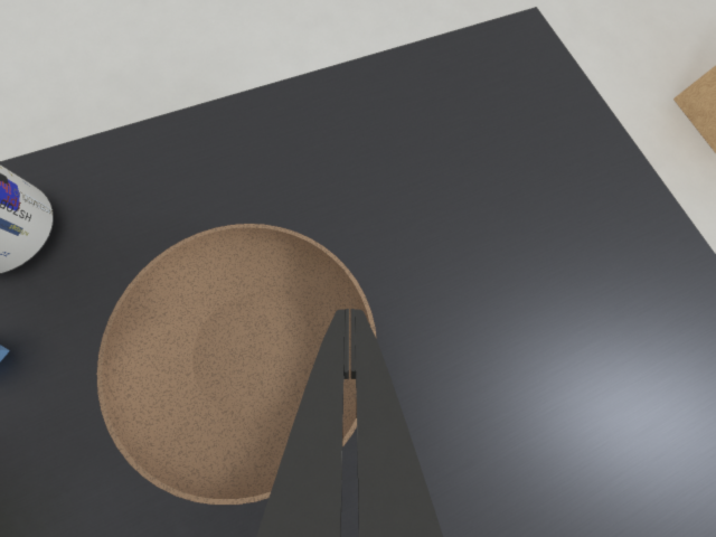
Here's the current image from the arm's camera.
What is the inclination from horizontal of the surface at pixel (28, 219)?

90°

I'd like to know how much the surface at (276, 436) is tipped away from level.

29°

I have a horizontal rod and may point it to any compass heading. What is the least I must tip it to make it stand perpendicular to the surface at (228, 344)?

90°

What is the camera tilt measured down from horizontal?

73°

